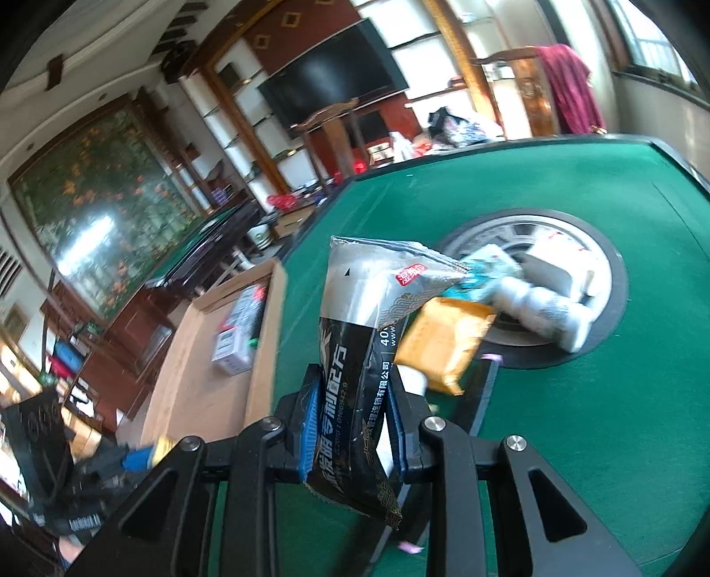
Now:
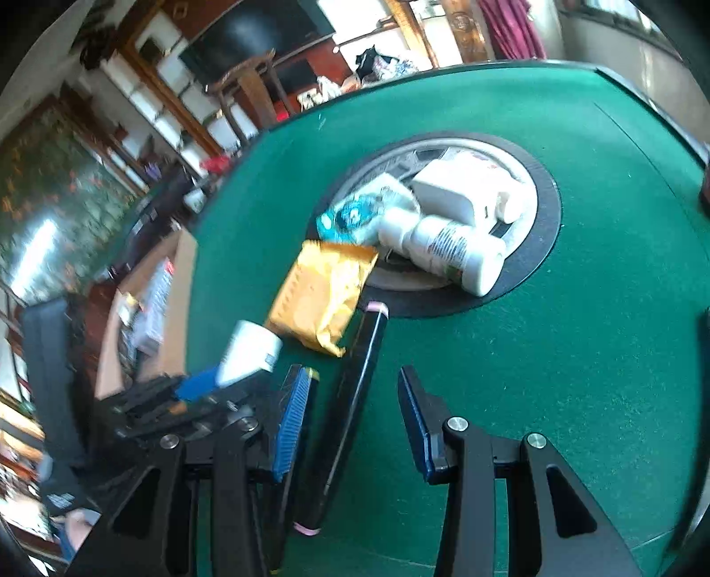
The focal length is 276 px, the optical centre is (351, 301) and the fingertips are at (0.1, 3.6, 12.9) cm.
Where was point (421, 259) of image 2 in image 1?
[530, 321]
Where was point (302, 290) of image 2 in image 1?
[430, 336]
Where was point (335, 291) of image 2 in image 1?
[459, 341]
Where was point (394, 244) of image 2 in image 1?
[507, 306]
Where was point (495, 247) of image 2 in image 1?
[587, 315]
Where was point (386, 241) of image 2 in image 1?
[502, 303]
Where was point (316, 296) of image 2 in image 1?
[443, 343]
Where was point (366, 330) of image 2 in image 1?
[481, 376]
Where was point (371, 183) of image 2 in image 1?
[481, 251]
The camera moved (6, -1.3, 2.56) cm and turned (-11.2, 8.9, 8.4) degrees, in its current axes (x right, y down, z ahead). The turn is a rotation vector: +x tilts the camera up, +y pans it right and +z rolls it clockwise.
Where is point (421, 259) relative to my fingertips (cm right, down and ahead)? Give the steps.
In image 1: (530, 321)
Lens distortion: too large to triangulate
Depth ≈ 16.1 cm
Right of the camera ≈ 4.3 cm
Down from the camera ≈ -2.5 cm
Offset = (right, down, depth) - fingertips = (4.3, -2.5, 16.1) - (0.1, 3.6, 12.9) = (4.2, -6.1, 3.2) cm
If I closed now, would that point be between the fingertips? no
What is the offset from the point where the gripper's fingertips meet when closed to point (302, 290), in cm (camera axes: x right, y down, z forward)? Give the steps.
In image 1: (430, 336)
Lens distortion: small
With the camera's turn undone = (430, 336) rotated by (11.2, -8.9, -8.4) degrees = (385, 273)
Shift in x = 385 - 302 = 83 px
Pixels from centre = 385 - 351 = 34 px
Depth = (focal length * move right - pixels from centre * move ahead) / shift = (276 * 6 - 34 * 2.56) / 83 = (1656 - 87.04) / 83 = 1568.96 / 83 = 18.9 cm
Right of the camera = (x - centre x) * depth / focal length = (302 - 351) * 18.9 / 276 = -3.4 cm
Down from the camera = (y - centre y) * depth / focal length = (290 - 301) * 18.9 / 276 = -0.8 cm
Offset = (right, down, depth) - fingertips = (-3.4, -0.8, 18.9) - (0.1, 3.6, 12.9) = (-3.5, -4.4, 6.0) cm
If I closed now, would that point be between the fingertips? no
